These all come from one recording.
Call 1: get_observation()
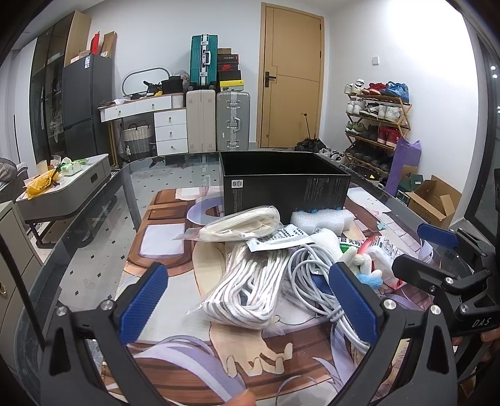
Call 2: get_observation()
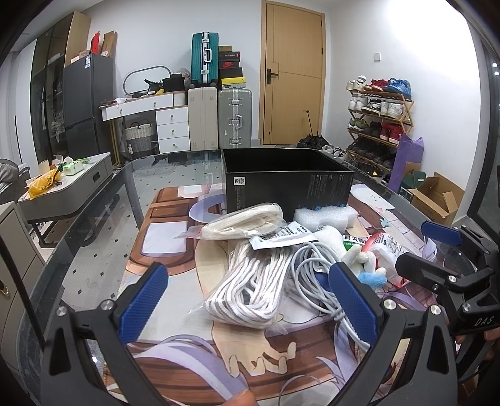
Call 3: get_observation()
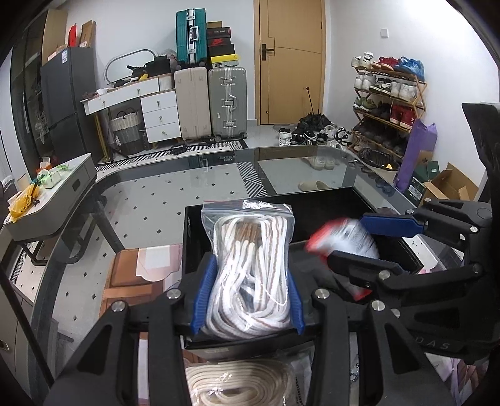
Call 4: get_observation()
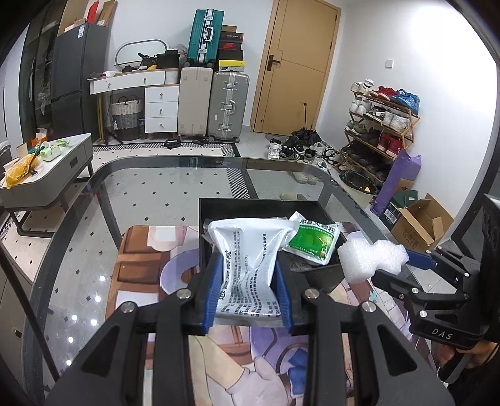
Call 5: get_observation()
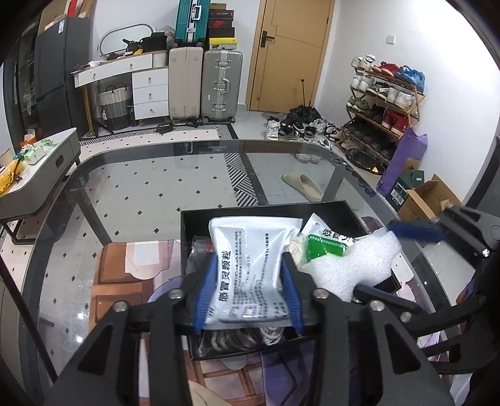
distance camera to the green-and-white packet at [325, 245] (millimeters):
168
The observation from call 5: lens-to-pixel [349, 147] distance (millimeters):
1600
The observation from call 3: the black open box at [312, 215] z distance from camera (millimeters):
197
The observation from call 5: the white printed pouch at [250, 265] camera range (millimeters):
117
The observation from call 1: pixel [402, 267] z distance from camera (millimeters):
101
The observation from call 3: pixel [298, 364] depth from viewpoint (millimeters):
106
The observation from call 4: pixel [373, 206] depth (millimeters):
1331
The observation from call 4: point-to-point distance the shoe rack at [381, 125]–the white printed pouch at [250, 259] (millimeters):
1644
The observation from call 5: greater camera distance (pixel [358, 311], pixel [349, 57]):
pixel [349, 57]
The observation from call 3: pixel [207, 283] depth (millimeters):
92
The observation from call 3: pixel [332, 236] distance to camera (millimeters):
136
